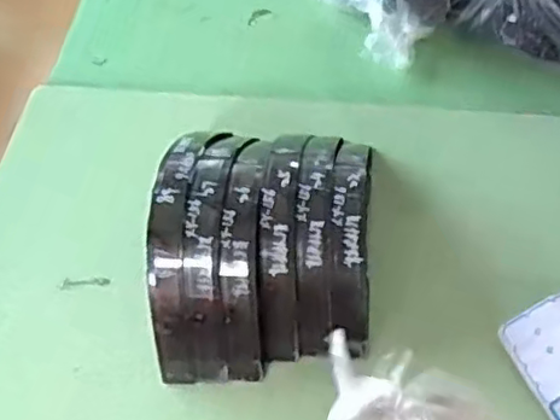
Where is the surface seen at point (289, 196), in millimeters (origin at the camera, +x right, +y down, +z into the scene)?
(9, -13, 659)

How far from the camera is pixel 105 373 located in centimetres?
74.1

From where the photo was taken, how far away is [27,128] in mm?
860

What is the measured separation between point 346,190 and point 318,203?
0.030m

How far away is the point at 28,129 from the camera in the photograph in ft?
2.810

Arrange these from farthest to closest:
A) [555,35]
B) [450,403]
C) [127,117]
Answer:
[127,117] → [555,35] → [450,403]

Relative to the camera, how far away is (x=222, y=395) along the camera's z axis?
0.704 m

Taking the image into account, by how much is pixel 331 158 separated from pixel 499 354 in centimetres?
24.7

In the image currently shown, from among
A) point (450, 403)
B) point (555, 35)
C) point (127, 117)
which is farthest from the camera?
point (127, 117)

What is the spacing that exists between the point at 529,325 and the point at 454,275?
3.54 inches

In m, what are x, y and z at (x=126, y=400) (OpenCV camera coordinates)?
(-0.145, 0.180, 0.725)

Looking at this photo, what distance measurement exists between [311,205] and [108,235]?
0.818 feet

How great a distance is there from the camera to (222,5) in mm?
941

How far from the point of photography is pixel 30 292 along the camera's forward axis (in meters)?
0.774

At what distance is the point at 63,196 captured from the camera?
80.9cm

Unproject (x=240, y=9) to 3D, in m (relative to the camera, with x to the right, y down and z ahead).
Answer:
(-0.051, -0.266, 0.937)

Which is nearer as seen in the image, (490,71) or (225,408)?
(225,408)

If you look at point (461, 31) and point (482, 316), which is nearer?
point (482, 316)

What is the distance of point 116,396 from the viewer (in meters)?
0.728

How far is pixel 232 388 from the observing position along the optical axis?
2.307 feet

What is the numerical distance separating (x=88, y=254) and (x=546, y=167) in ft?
1.641

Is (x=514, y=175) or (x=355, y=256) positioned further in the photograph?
(x=514, y=175)

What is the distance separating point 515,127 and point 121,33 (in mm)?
501
